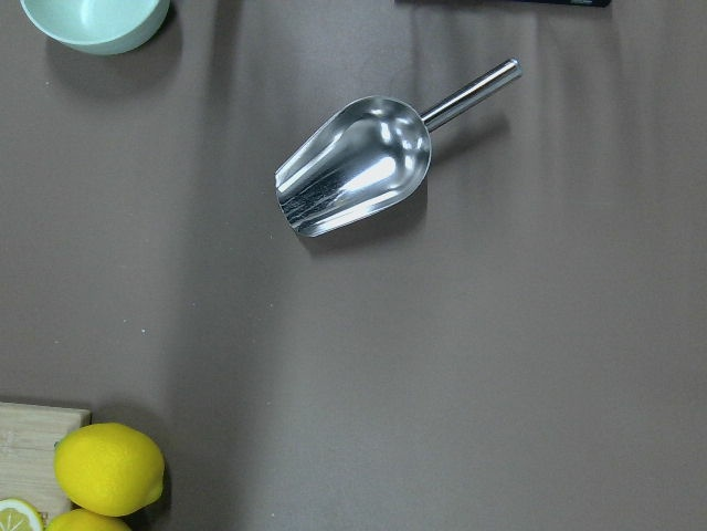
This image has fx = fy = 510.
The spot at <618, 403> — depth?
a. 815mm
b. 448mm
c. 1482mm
b
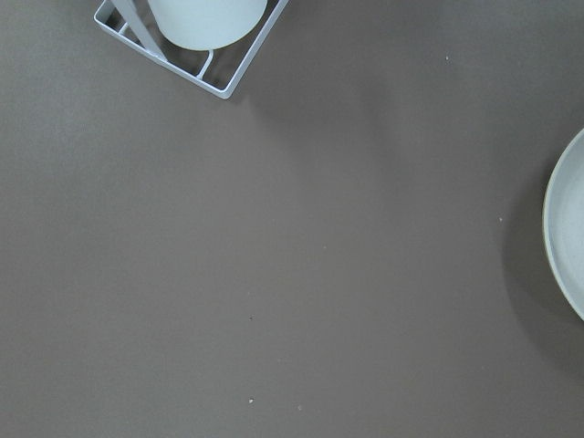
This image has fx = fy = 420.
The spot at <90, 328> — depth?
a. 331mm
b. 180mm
a
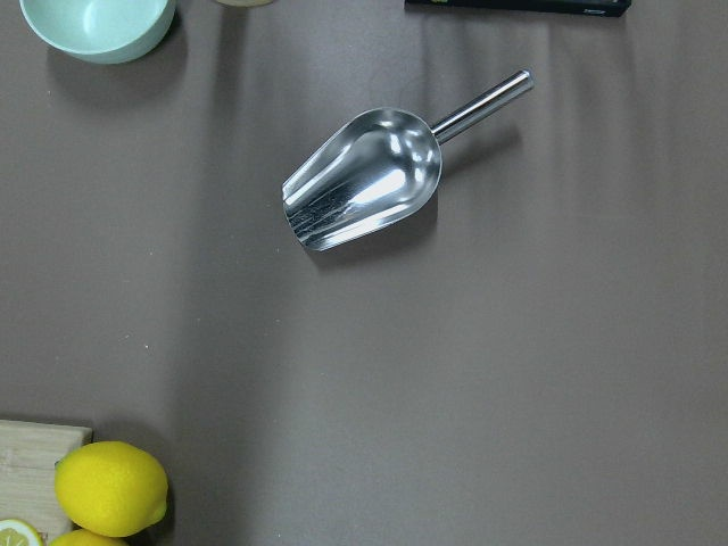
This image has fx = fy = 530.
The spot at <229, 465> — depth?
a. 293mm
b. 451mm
b
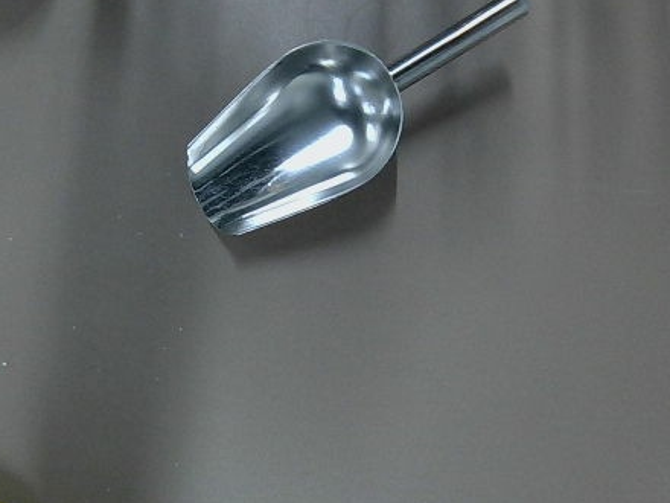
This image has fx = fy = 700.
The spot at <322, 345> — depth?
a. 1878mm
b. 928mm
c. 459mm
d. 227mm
c
